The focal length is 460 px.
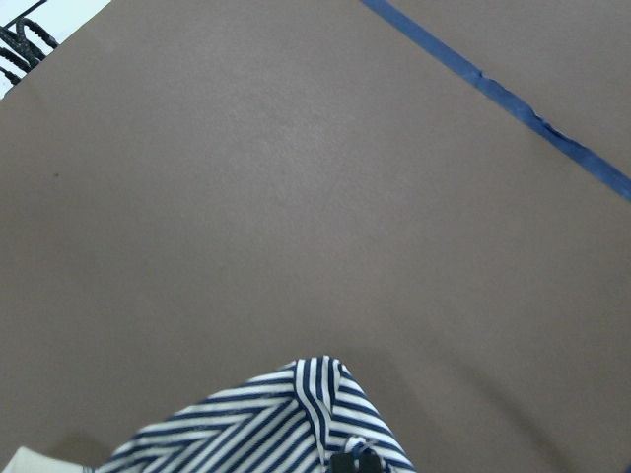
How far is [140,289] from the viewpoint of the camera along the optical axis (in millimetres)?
255

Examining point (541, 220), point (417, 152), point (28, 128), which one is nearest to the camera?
point (541, 220)

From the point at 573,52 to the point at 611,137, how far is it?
5.4 cm

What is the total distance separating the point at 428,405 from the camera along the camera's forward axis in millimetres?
215

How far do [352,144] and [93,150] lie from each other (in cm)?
16.3

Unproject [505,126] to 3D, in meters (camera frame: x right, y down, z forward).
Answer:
(0.102, -0.059, 0.246)

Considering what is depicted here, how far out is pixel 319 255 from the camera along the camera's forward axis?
0.244 m

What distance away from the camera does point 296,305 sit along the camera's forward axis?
0.238 m

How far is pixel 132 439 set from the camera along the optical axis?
0.222 m

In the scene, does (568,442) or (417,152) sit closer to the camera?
(568,442)

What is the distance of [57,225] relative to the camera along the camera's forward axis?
0.904 feet

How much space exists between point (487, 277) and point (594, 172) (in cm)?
7.7

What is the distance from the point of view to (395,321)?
8.97 inches

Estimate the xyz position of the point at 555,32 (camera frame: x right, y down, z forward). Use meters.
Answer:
(0.135, -0.115, 0.256)

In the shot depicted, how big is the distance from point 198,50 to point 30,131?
0.405 feet

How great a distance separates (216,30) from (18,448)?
0.270 m

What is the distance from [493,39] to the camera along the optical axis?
0.261 metres

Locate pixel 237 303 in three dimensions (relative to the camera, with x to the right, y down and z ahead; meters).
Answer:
(-0.043, 0.036, 0.244)

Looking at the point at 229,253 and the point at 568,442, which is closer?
the point at 568,442

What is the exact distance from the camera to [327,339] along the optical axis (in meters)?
0.231

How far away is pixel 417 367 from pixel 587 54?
19.3cm

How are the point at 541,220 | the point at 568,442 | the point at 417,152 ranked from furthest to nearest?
the point at 417,152, the point at 541,220, the point at 568,442

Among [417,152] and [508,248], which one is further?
[417,152]
